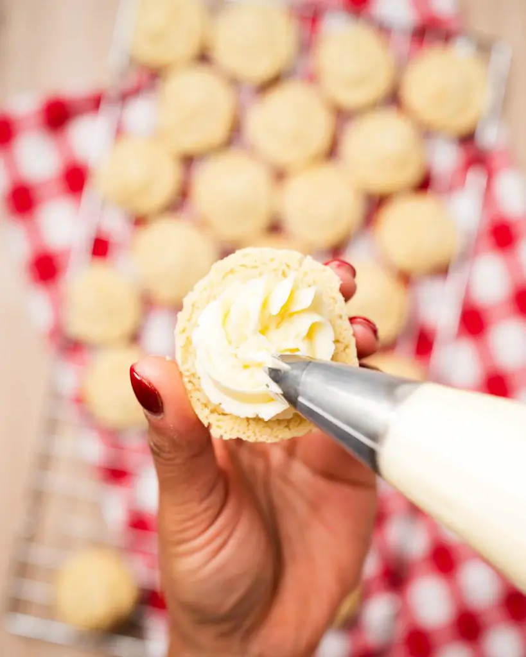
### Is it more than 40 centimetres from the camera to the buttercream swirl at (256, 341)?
No

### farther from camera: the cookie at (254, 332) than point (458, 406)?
Yes

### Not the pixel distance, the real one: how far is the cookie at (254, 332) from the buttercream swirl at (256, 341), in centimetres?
Just about 0.2 centimetres.

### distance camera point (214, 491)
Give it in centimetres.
Depth: 28.2 centimetres.

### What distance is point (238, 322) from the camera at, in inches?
The camera is 10.3 inches from point (238, 322).

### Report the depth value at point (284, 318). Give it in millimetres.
I'd say 261 millimetres.

